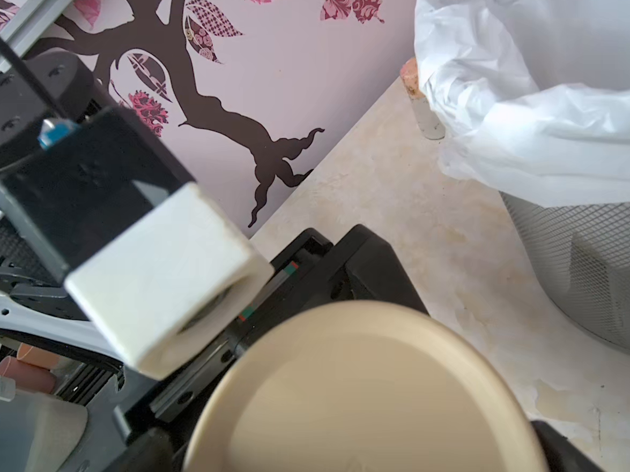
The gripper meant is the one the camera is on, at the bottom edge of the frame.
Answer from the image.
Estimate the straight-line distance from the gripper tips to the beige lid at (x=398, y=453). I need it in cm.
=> Approximately 1.9 centimeters.
